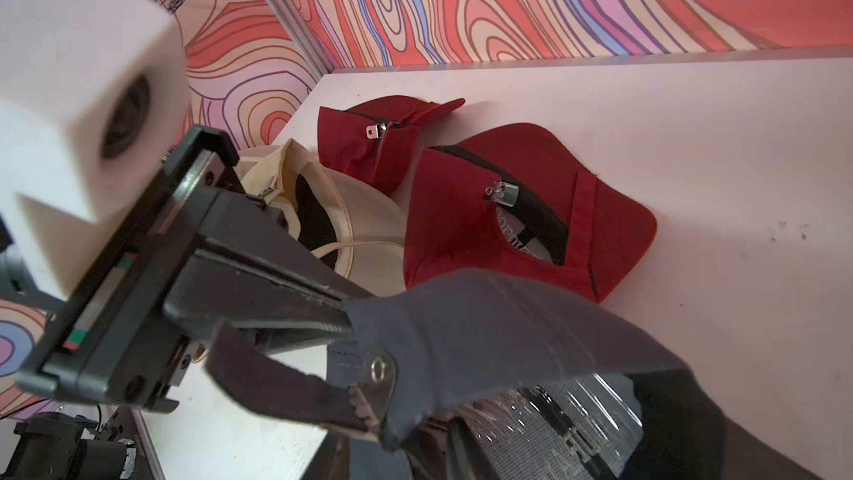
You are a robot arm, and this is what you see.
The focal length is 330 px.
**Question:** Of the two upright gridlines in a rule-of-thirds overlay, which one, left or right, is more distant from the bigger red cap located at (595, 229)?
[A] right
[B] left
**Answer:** [B]

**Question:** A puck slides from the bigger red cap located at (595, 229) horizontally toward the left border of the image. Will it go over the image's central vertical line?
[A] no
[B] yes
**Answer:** [B]

